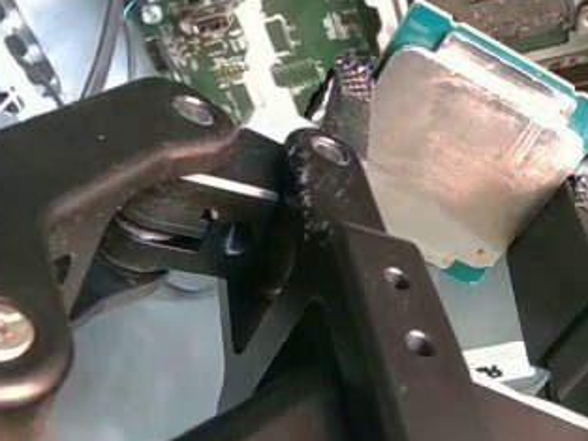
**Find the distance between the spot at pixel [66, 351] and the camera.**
Looks like 0.067 meters.

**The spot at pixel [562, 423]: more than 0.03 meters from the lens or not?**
Yes.

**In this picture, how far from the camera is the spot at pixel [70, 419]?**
It's 0.308 meters away.

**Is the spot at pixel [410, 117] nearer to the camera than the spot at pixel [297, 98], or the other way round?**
It's the spot at pixel [410, 117].

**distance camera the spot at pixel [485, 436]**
It's about 0.069 meters away.

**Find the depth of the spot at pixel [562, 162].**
Looks like 0.136 meters.

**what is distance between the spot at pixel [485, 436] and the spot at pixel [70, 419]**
About 0.267 meters, straight-line.

